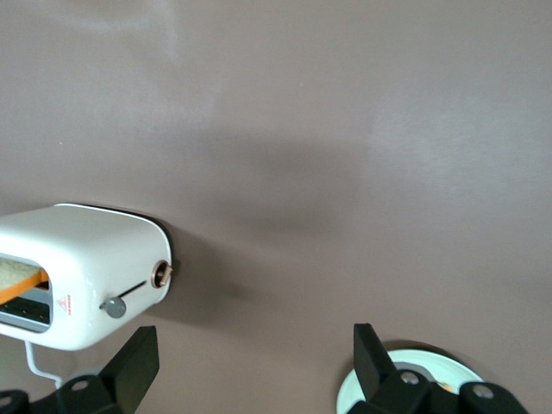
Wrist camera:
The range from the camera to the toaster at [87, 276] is 353 millimeters.
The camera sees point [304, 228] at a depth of 443 millimeters.
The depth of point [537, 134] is 360 millimeters.
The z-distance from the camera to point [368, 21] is 385 millimeters.
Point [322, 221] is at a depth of 436 millimeters.
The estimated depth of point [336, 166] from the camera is 420 millimeters.
